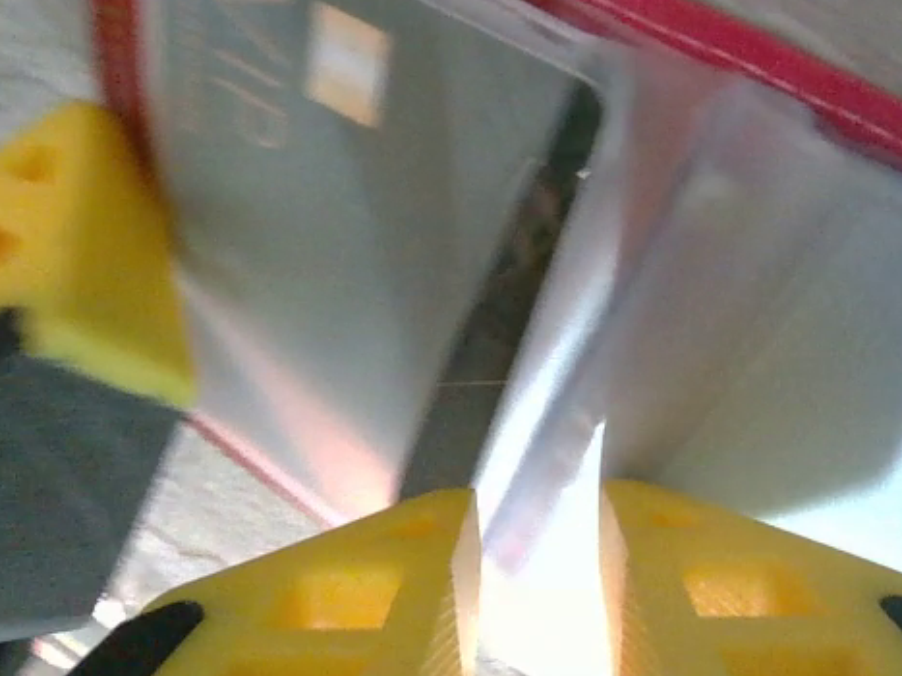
To line up with the gripper, the holder at 800,89 should be shifted sideways, as seen in the image, to the left.
The move from the holder at 800,89 to the dark card at 327,157 in camera left/right, up/down and forward/back is 1.9in left, 0.1in down and 1.0in forward.
